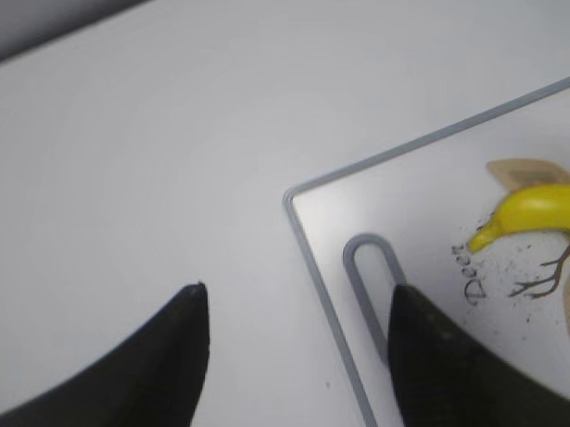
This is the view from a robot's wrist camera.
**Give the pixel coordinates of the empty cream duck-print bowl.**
The camera can't see the empty cream duck-print bowl from here.

**Kindly provide the distance between the surface at (340, 153) and the banana near (528, 213). Give it in millimeters.**
About 146 mm apart.

